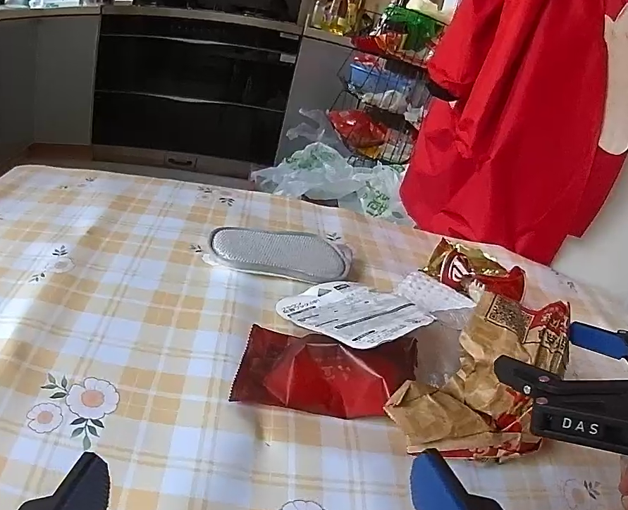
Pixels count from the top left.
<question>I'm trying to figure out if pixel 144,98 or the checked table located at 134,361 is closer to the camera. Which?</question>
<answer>the checked table located at 134,361</answer>
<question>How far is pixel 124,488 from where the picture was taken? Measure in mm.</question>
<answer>about 213mm</answer>
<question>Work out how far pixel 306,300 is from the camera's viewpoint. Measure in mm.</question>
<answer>about 424mm</answer>
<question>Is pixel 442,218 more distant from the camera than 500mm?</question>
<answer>yes</answer>
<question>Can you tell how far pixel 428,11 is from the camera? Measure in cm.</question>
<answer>about 118.8cm</answer>
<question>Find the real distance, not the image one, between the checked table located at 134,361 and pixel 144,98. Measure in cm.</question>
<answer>about 183.0cm</answer>
